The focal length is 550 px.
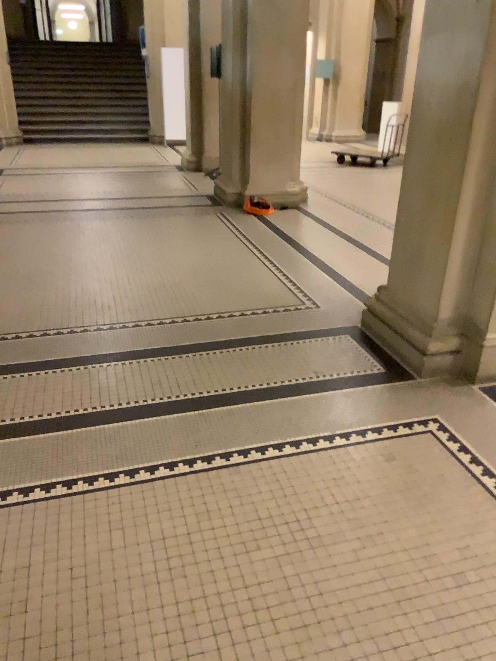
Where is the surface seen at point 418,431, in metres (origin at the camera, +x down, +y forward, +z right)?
(0.50, 2.51, 0.79)

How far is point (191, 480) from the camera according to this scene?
7.19 ft

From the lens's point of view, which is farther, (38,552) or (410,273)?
(410,273)

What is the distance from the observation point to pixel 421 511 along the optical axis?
2041 mm

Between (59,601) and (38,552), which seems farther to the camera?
(38,552)

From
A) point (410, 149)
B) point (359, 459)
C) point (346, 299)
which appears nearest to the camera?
point (359, 459)

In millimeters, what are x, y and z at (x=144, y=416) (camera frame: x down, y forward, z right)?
(438, 2590, -485)

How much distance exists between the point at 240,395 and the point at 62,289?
78.4 inches

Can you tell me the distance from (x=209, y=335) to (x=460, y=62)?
1966 mm

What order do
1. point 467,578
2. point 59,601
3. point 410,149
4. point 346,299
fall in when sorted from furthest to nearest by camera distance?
point 346,299, point 410,149, point 467,578, point 59,601

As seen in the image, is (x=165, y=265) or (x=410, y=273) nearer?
(x=410, y=273)

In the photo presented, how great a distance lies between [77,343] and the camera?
328 cm

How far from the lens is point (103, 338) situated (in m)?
3.35

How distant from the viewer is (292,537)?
1920 millimetres

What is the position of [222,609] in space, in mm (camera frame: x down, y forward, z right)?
(868, 1657, -75)

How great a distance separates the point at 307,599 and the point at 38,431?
1.41 meters

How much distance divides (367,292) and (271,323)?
1011 millimetres

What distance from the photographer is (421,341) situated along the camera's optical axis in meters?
3.01

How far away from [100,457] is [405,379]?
1.61m

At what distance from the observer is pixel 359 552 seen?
1.86m

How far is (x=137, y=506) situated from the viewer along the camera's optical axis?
206 cm

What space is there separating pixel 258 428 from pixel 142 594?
3.17ft

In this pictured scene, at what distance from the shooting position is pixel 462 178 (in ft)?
8.51
